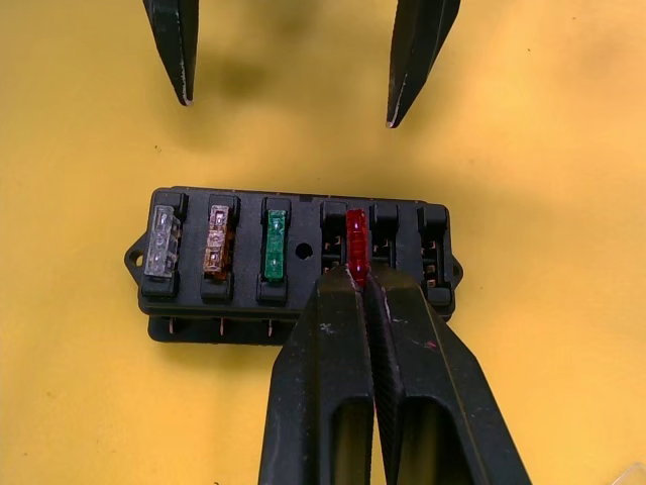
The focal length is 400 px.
point [64, 267] distance from viewpoint: 13.1cm.
distance from camera to point [195, 301]: 10.8cm.
point [188, 158] observed depth: 14.7cm.
measured distance point [195, 301] to point [466, 378]: 7.4cm.
real distance point [429, 293] to point [365, 174]: 5.7cm.
